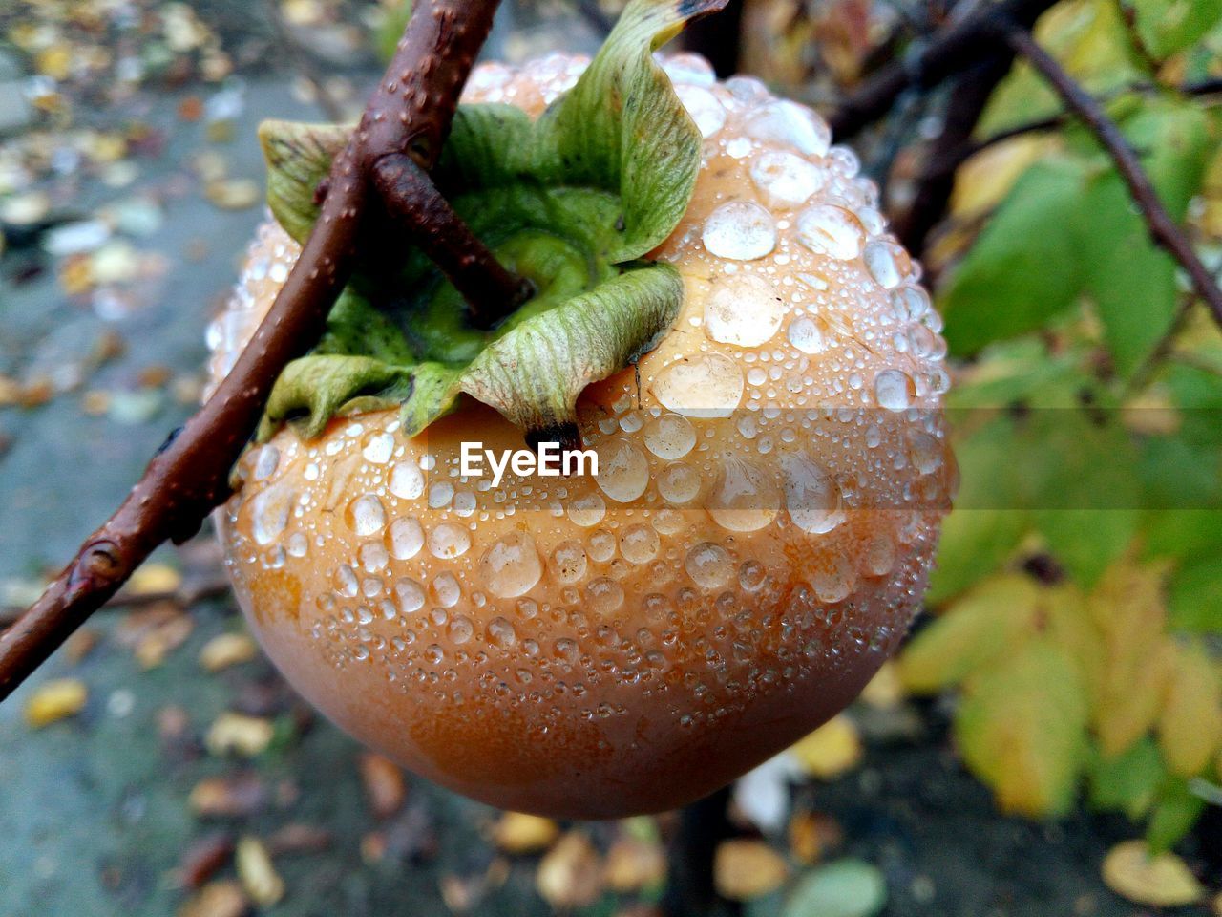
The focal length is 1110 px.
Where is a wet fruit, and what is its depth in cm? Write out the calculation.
Position in the image: (670, 520)
Edge pixels: (340, 721), (915, 282)
Span in pixels = √((915 - 340)² + (721 - 282)²) = 723 px
Actual span ≈ 7.2 cm
Distance = focal length · actual span / span in pixels = 1110 · 7.2 / 723 = 11.1 cm
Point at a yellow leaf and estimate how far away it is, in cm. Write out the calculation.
Position in the image: (1026, 729)
Edge pixels: (1025, 647), (1028, 815)
Span in pixels = √((1028 - 1025)² + (815 - 647)²) = 168 px
Actual span ≈ 3.4 cm
Distance = focal length · actual span / span in pixels = 1110 · 3.4 / 168 = 22.5 cm
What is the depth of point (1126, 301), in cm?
16.6
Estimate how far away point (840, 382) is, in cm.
11.0
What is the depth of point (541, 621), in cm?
10.7
